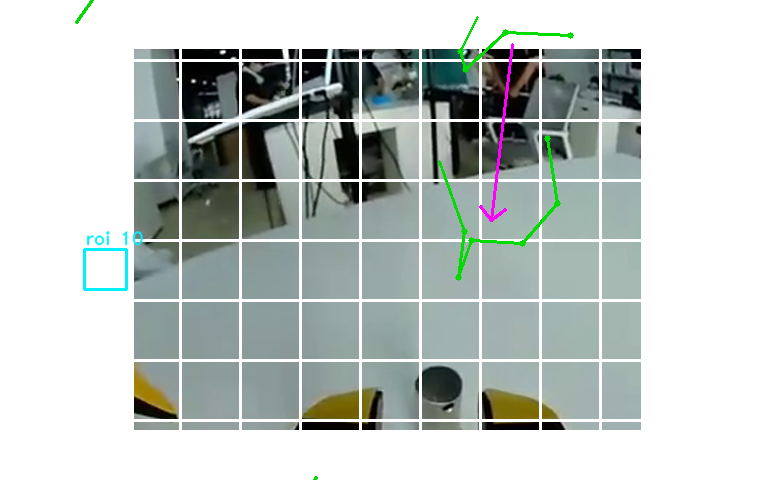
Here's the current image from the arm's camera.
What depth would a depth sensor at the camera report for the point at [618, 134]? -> 8.2 feet.
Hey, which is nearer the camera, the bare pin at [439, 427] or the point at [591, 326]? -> The bare pin at [439, 427] is closer to the camera.
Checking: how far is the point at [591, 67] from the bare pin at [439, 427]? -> The distance is about 19.0 feet.
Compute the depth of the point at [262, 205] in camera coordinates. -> Somewhere near 9.0 feet.
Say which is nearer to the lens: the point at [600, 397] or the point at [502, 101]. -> The point at [600, 397] is in front.
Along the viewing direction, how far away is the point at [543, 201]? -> Depth: 1.3 feet.
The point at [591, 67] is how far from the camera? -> About 12.2 feet from the camera.
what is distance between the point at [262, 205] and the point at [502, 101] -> My estimate is 7.5 feet.
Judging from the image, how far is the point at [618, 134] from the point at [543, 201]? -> Roughly 10.7 feet.
